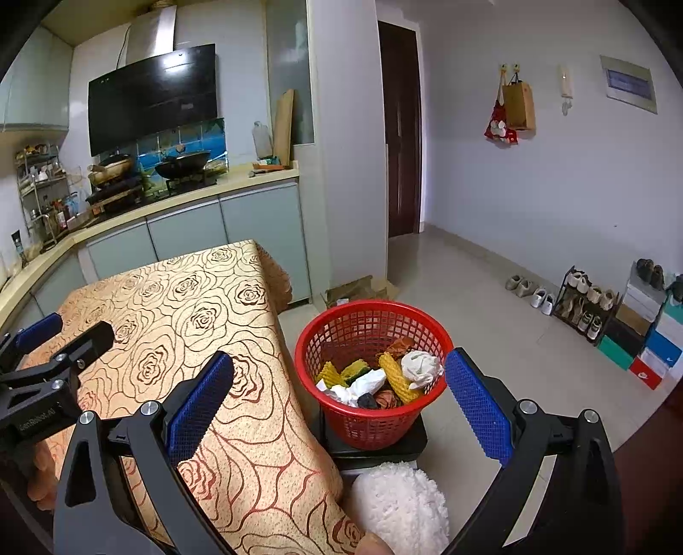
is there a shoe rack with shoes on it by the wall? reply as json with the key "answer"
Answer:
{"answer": "yes"}
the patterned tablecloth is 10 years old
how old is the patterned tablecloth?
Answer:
10 years old
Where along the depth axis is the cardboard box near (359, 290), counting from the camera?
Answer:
1.25 m
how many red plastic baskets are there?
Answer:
just one
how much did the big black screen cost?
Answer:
i can't tell its price from the photo.
